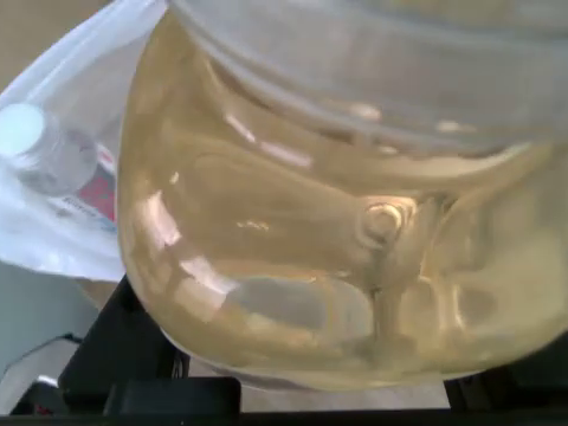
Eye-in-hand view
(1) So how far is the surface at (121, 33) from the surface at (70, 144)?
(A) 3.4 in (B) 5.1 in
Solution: (B) 5.1 in
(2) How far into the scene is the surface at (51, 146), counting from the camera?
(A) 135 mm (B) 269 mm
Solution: (B) 269 mm
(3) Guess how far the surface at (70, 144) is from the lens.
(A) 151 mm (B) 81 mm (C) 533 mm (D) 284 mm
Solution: (D) 284 mm
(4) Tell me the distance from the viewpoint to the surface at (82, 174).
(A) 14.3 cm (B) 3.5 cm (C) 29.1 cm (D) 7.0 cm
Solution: (C) 29.1 cm
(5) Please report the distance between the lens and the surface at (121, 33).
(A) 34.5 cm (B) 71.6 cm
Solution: (A) 34.5 cm
